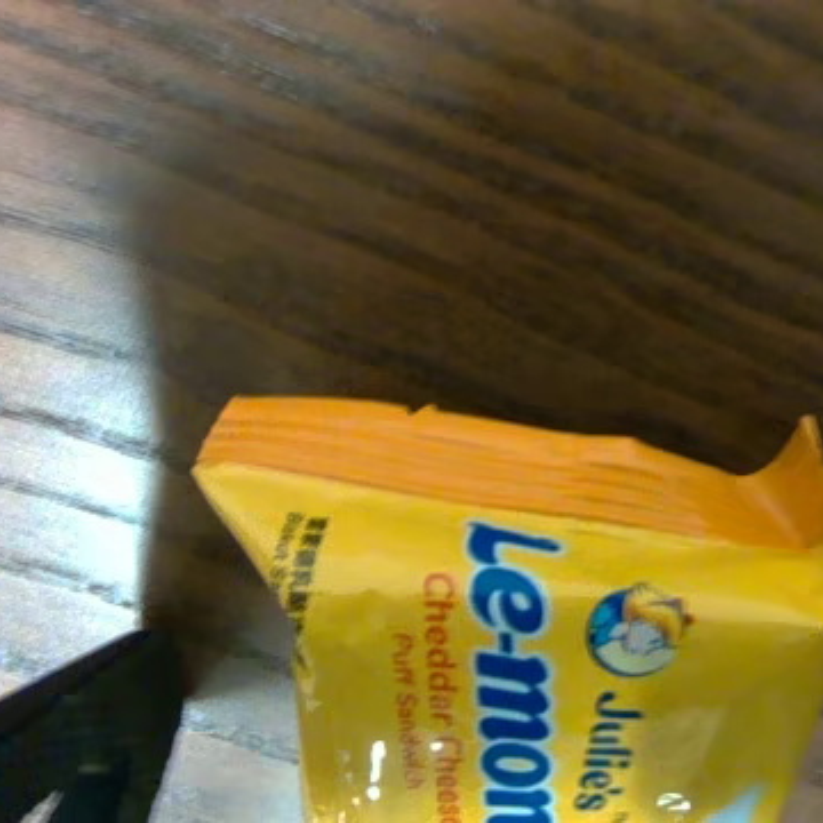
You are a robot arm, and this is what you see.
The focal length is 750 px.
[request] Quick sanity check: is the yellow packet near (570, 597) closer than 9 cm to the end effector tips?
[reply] yes
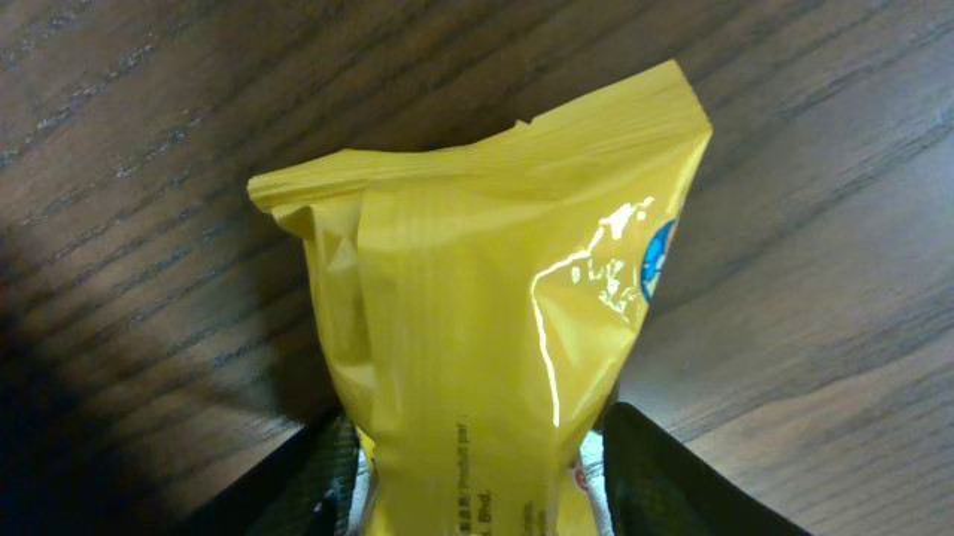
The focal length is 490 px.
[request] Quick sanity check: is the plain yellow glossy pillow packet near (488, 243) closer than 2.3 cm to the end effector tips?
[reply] no
